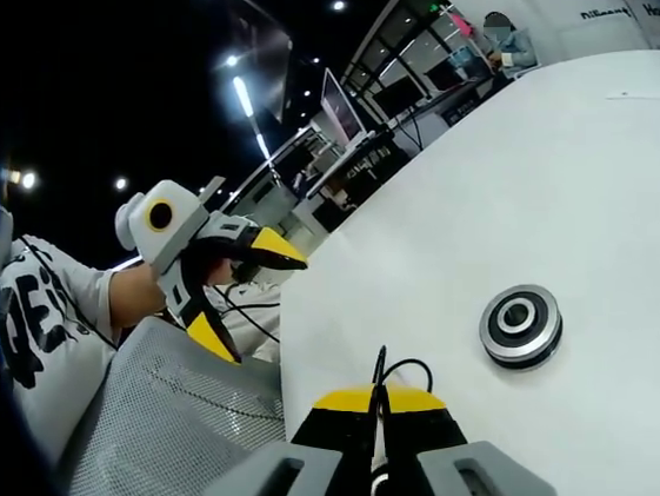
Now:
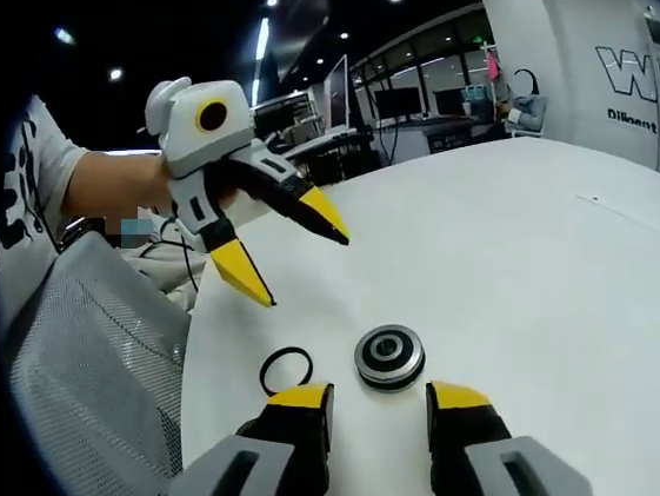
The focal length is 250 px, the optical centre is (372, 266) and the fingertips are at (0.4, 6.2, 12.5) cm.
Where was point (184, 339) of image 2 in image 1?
[279, 392]
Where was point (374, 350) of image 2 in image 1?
[503, 323]
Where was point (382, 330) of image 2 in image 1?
[505, 296]
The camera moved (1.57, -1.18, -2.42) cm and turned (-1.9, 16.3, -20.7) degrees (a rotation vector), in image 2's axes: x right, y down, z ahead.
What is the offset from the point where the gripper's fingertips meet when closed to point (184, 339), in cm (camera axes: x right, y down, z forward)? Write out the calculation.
In image 1: (279, 392)
Lens distortion: too large to triangulate
Depth by eye ~ 23.1 cm
Right of the camera ~ -23.1 cm
Down from the camera ~ 8.9 cm
Offset = (right, down, depth) - fingertips = (-23.1, 8.9, 23.1) - (0.4, 6.2, 12.5) = (-23.5, 2.7, 10.6) cm
Between the fingers? no
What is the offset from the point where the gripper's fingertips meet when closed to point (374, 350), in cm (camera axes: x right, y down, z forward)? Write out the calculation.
In image 1: (503, 323)
Lens distortion: too large to triangulate
Depth by eye ~ 14.2 cm
Right of the camera ~ 0.1 cm
Down from the camera ~ 5.0 cm
Offset = (right, down, depth) - fingertips = (0.1, 5.0, 14.2) - (0.4, 6.2, 12.5) = (-0.3, -1.2, 1.7) cm
Between the fingers? no
